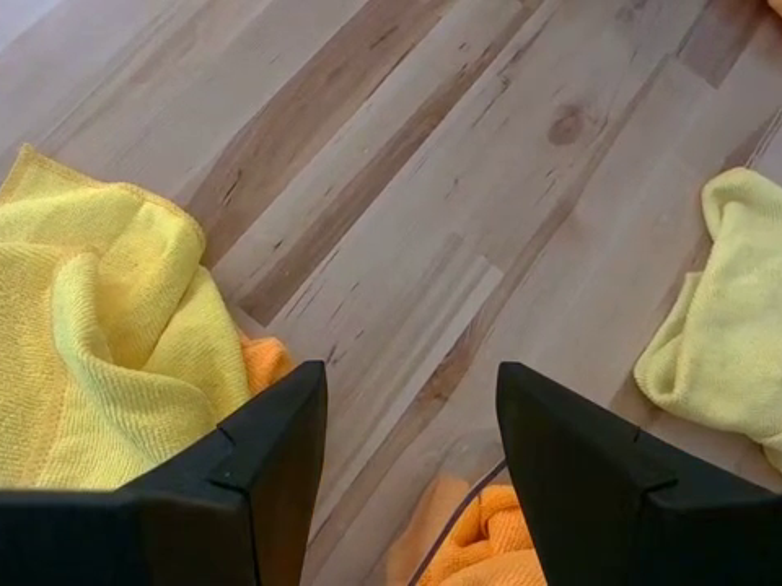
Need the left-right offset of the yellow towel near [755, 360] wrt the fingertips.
Probably 20.3 centimetres right.
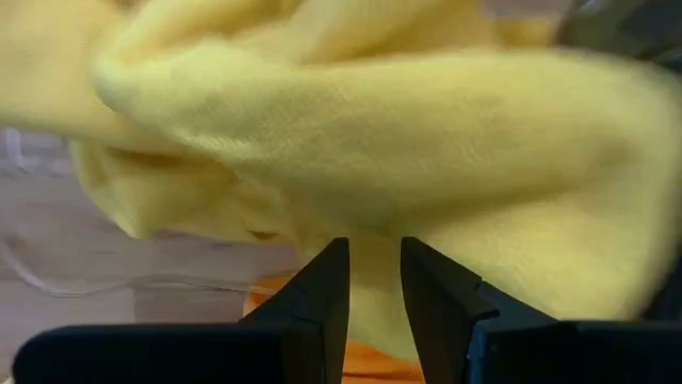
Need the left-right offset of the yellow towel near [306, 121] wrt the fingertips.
Probably 2.3 centimetres left.
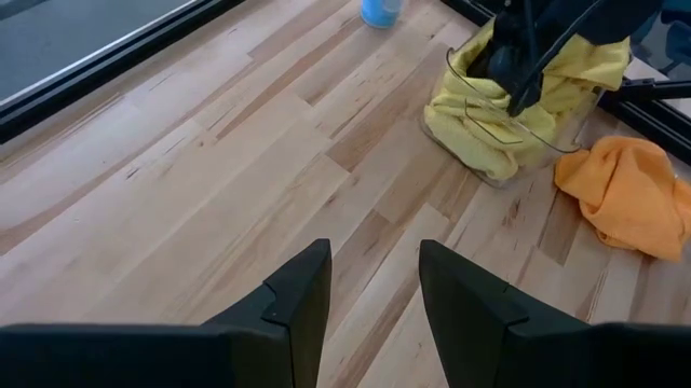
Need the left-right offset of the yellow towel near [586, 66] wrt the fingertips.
Probably 24.6 centimetres right.
